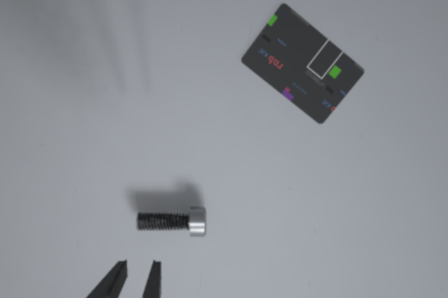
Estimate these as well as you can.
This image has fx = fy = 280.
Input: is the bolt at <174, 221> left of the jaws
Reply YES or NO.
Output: NO
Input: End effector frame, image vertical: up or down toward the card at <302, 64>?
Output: up
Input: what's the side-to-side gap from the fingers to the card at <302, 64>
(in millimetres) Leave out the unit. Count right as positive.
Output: +113
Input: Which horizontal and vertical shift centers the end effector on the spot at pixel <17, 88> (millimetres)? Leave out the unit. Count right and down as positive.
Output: (-117, -102)
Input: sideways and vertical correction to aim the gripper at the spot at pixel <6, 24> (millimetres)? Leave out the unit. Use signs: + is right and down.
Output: (-121, -151)
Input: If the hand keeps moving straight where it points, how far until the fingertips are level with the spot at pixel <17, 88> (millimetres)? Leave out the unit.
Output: 97
